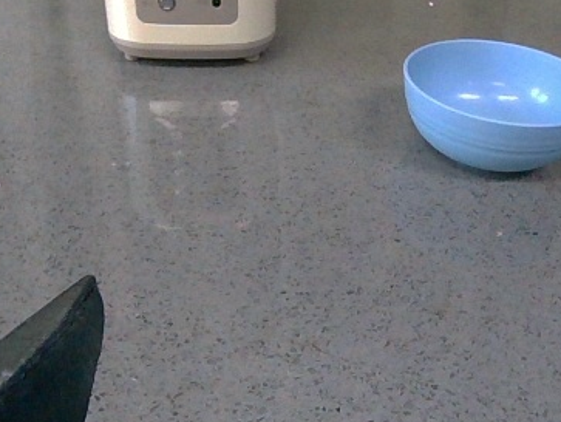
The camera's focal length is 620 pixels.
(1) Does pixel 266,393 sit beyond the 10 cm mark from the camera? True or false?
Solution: true
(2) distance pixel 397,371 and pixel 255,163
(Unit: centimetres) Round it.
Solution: 19 cm
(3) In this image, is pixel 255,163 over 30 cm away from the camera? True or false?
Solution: true
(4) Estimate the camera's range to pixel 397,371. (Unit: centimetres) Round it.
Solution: 29 cm
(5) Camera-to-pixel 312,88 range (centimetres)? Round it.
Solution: 52 cm
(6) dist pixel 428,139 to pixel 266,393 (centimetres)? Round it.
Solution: 22 cm
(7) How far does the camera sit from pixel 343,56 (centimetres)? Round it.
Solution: 58 cm
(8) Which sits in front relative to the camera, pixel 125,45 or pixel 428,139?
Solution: pixel 428,139
